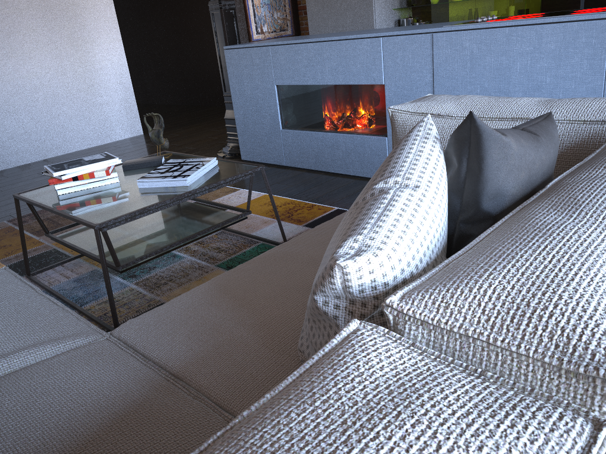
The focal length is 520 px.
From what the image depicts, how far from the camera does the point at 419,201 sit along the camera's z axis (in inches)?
30.2

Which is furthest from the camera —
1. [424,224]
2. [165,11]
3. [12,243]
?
[165,11]

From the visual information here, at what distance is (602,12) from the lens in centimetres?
214

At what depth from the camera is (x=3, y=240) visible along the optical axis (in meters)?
2.91

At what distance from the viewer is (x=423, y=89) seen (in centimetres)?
275

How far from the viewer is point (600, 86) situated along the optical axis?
85.7 inches

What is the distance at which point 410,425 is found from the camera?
40 centimetres

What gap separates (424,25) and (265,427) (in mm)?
3130

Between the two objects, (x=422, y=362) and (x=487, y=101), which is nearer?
(x=422, y=362)

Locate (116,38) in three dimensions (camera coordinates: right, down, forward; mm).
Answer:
(-1885, -1938, 5299)

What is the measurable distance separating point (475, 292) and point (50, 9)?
535cm

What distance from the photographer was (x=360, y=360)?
493 millimetres

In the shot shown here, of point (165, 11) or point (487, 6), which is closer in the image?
point (487, 6)

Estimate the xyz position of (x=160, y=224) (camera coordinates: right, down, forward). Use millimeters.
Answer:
(-623, -27, 2296)

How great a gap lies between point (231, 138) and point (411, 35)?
196 centimetres

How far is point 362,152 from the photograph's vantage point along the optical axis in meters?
3.18

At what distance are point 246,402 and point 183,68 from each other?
23.3 ft

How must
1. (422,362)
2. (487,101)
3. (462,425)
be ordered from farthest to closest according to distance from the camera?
(487,101) > (422,362) > (462,425)

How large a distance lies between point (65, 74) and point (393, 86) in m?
3.57

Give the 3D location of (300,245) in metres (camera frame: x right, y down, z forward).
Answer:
(-0.01, 0.04, 1.44)

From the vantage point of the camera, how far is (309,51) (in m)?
3.19

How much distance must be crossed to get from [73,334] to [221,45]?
329cm
